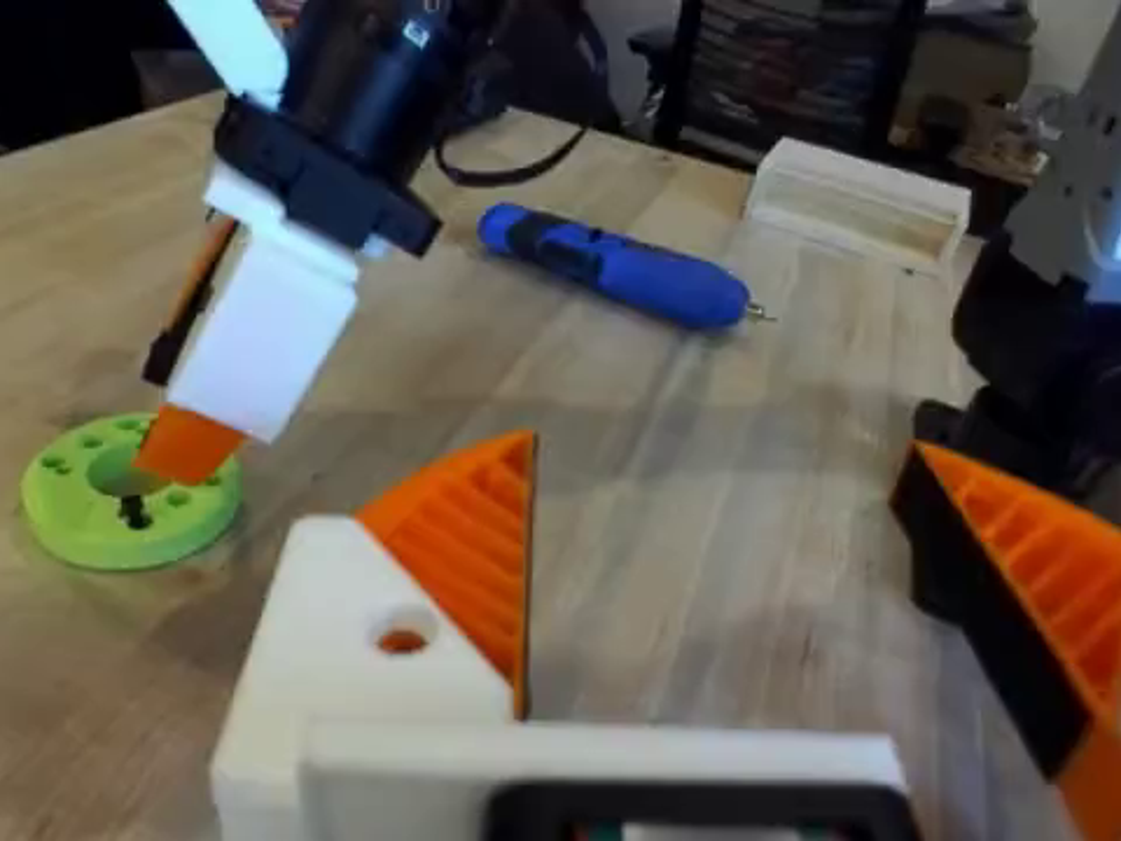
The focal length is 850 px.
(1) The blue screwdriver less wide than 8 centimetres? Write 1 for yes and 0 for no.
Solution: 1
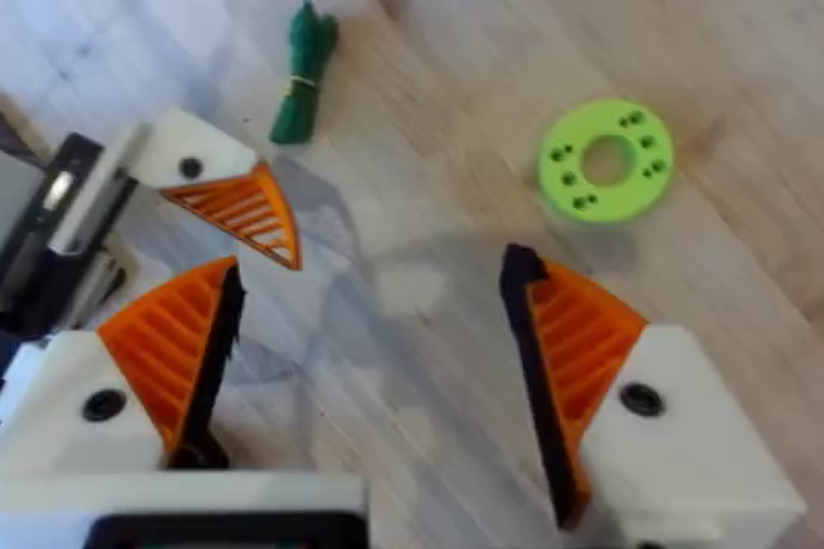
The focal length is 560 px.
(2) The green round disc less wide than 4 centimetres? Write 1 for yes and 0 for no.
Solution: 0
